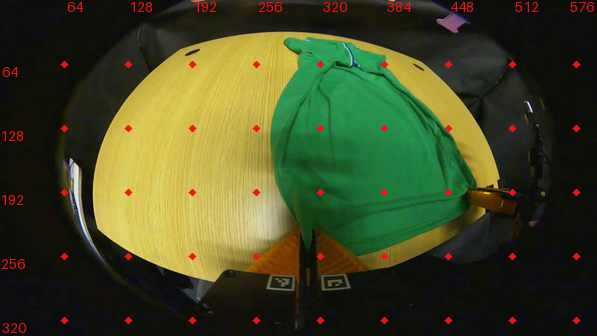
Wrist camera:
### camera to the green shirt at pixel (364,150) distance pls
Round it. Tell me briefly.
Close to 16 cm.

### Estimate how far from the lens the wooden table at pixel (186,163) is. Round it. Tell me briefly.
Maybe 14 cm.

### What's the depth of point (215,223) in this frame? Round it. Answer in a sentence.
It's about 13 cm away.

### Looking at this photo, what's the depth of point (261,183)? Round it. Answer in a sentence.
It's about 15 cm away.

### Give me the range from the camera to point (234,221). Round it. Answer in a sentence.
It's 13 cm away.

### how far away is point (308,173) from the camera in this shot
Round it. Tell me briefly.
Looks like 15 cm.

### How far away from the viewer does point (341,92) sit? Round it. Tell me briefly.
Approximately 19 cm.

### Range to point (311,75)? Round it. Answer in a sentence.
Its depth is about 20 cm.

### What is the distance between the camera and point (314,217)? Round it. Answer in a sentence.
It's roughly 13 cm from the lens.

